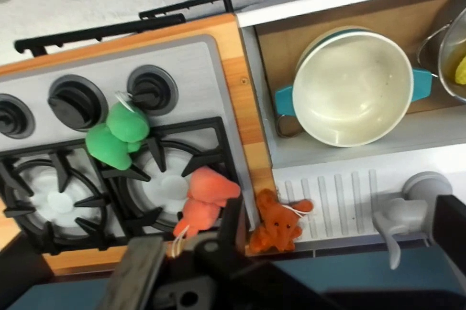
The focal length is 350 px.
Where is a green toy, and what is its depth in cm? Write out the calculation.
Pixel: (116, 138)
Opposite edges: (102, 161), (132, 106)
Apparent size = √((132 - 102)² + (161 - 106)²) = 63 px
Real size ≈ 6.1 cm
Depth = focal length · real size / apparent size = 350 · 6.1 / 63 = 33.9 cm
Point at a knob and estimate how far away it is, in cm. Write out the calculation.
Pixel: (150, 91)
Opposite edges: (139, 107), (167, 72)
Apparent size = √((167 - 139)² + (107 - 72)²) = 45 px
Real size ≈ 4.3 cm
Depth = focal length · real size / apparent size = 350 · 4.3 / 45 = 33.4 cm
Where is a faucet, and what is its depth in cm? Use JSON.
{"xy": [427, 186], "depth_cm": 35.9}
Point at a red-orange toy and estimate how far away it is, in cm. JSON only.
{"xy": [204, 198], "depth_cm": 33.7}
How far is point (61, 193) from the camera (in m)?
0.390
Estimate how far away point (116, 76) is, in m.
0.333
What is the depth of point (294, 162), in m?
0.392
